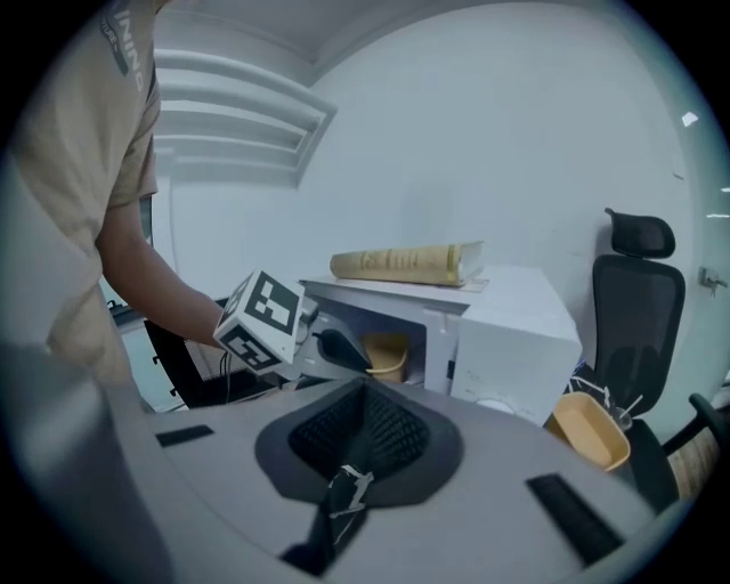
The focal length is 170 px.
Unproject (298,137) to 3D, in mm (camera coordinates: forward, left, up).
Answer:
(1043, 548, 1227)

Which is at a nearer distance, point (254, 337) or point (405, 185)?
point (254, 337)

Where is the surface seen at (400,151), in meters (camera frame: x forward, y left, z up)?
(0.670, -0.159, 0.660)

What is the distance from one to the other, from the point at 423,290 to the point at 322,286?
0.19 metres

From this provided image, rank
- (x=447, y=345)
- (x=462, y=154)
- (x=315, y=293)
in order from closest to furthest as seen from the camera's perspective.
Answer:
1. (x=447, y=345)
2. (x=315, y=293)
3. (x=462, y=154)

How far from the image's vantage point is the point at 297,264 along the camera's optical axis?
4.149ft

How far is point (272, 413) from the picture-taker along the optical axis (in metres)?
0.05

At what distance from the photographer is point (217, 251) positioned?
0.84 m

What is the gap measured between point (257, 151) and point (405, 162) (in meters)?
1.09

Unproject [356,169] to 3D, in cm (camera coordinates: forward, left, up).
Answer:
(84.0, 5.9, 67.9)

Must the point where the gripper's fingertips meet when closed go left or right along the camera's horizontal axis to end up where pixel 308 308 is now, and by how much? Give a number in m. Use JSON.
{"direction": "left", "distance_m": 0.060}

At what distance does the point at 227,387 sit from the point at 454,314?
1.536ft

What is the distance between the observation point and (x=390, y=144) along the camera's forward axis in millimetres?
687

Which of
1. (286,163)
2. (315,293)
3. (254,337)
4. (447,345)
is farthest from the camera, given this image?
(286,163)

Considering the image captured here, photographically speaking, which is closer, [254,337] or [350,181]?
[254,337]

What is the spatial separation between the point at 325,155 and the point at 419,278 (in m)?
1.22

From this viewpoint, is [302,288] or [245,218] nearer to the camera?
[302,288]

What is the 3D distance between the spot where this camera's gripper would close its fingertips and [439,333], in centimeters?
9.4

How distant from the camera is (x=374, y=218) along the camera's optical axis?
84.8 cm

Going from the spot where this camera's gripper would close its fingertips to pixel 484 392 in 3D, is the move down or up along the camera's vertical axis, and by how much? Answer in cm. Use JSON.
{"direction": "down", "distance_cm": 2.4}

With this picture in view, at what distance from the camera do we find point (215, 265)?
2.759ft

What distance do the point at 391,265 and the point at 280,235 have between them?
3.959 feet

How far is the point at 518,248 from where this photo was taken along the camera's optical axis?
1.651ft

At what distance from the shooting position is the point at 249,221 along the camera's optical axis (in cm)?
97.1

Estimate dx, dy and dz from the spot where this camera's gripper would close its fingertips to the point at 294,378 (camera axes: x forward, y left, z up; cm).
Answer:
(5.5, 6.9, -3.8)

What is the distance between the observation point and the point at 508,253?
53.1cm

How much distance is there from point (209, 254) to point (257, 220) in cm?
38.7
